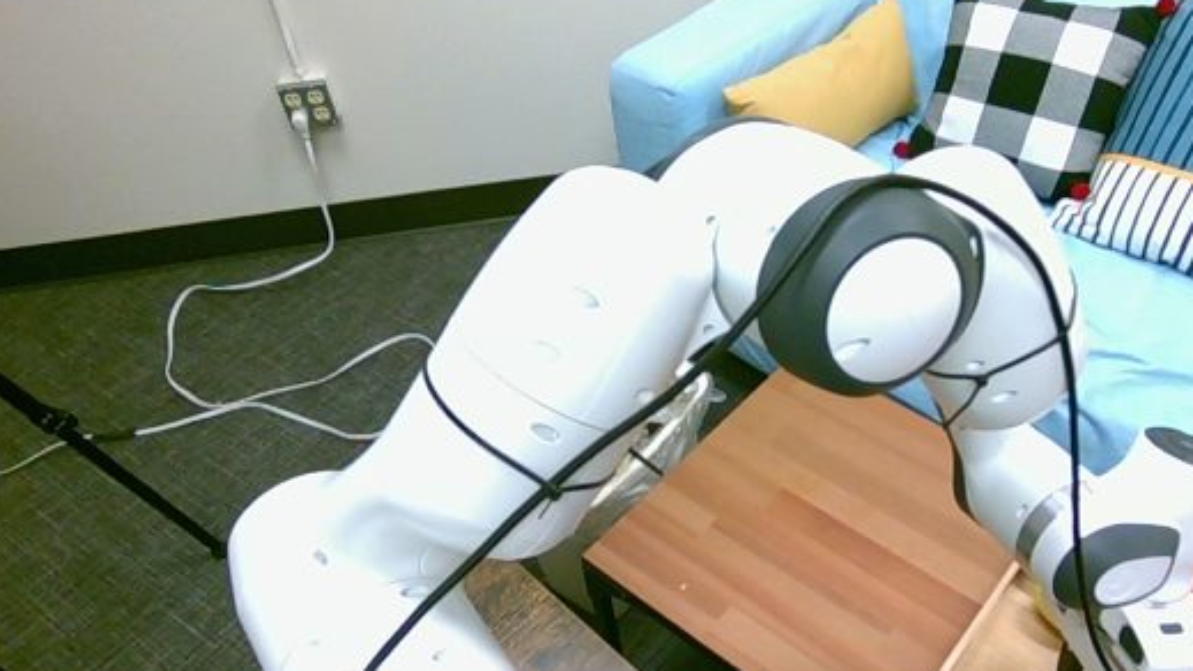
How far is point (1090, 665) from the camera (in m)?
0.83
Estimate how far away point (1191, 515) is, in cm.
70.2
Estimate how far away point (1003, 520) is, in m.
0.73
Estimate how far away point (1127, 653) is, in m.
0.75
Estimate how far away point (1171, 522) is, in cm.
68.8
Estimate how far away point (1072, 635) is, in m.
0.86
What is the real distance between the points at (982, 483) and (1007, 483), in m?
0.02
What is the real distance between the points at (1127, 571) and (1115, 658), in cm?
16.5
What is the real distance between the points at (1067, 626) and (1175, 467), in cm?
24.3
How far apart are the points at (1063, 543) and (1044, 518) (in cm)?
2.5
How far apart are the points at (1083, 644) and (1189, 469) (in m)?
0.23
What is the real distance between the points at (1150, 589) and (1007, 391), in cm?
27.3
